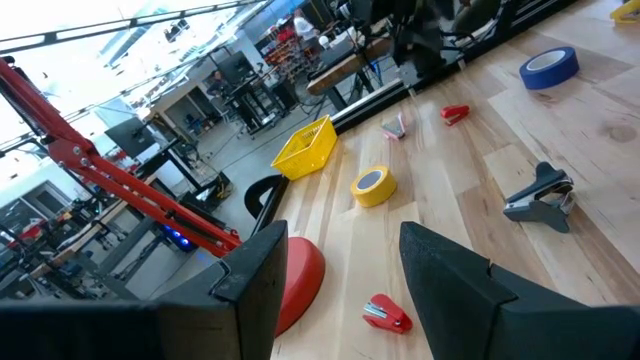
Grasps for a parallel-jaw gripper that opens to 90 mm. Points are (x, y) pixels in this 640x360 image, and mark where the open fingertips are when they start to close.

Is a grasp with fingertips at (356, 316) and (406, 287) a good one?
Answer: No

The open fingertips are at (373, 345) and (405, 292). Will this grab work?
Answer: Yes

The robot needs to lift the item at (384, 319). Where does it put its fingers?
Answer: [[375, 342], [403, 294]]

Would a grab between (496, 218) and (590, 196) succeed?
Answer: Yes

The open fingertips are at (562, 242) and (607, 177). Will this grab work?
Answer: No

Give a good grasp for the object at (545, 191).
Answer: [[491, 216], [592, 189]]

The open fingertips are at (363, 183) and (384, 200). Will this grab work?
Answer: Yes

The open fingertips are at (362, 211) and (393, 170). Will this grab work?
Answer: Yes

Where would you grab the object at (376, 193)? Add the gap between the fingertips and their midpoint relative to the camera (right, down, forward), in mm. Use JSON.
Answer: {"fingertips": [[352, 205], [400, 173]], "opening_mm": 81, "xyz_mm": [77, 9, 461]}

